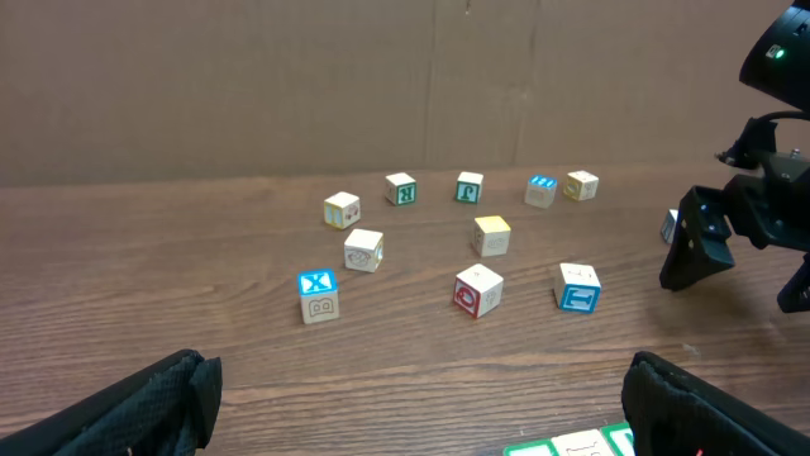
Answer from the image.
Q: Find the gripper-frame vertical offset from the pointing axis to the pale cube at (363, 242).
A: Move 11.2 centimeters down.
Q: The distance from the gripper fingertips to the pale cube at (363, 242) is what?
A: Around 30.2 centimeters, I'd say.
